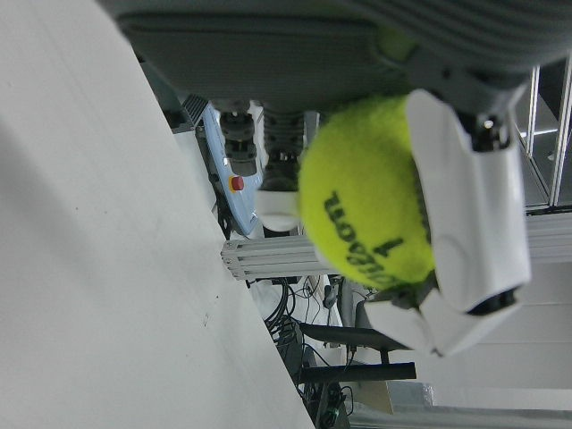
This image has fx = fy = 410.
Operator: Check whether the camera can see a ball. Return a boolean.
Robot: True
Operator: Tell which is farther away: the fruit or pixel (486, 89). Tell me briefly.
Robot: I can't spot any fruit.
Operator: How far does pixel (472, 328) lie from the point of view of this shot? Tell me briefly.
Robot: Pixel (472, 328) sits about 3.7 inches away.
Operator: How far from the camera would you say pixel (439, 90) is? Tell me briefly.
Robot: Roughly 3.0 inches.
